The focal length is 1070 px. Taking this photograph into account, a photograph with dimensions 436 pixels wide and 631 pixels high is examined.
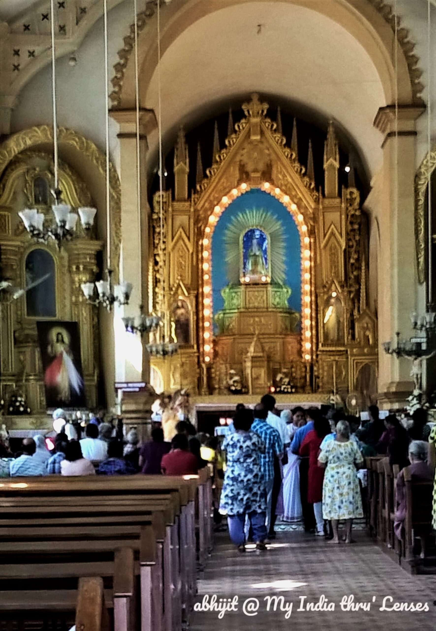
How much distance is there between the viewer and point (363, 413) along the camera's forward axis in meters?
16.9

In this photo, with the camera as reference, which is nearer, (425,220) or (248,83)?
(425,220)

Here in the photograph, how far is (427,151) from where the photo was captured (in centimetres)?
1862

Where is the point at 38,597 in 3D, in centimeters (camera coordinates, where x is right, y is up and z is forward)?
(-62, -97, 366)

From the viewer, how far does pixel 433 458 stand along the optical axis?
8.70 meters

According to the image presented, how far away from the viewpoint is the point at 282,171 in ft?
79.2

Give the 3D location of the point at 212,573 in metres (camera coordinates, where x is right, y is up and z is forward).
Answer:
(-0.05, -2.28, 9.45)

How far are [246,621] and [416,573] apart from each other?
2.36 meters

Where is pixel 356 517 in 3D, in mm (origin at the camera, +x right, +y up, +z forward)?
(1444, -2109, 11164)

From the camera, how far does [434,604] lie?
7.51 metres

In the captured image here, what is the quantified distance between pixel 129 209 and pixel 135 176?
58cm

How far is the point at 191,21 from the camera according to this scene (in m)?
19.3

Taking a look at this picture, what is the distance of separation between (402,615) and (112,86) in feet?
43.2

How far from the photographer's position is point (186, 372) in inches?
931

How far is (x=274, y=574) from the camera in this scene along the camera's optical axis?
30.1 ft

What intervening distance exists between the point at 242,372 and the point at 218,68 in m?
6.57

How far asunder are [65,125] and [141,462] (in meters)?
9.37

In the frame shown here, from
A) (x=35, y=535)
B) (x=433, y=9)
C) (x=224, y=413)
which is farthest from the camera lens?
(x=224, y=413)

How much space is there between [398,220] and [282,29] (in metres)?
4.90

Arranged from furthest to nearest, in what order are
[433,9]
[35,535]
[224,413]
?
[224,413]
[433,9]
[35,535]

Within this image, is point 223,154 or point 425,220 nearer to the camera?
point 425,220

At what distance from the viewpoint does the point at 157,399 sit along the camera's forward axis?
61.8 ft

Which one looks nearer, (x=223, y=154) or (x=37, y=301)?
(x=37, y=301)
